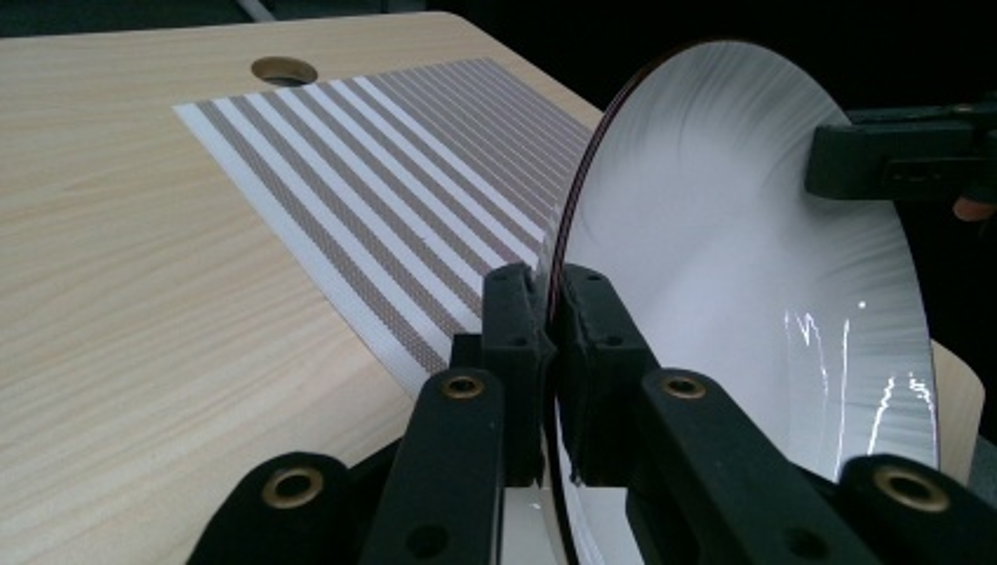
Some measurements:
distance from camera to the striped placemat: 333 millimeters
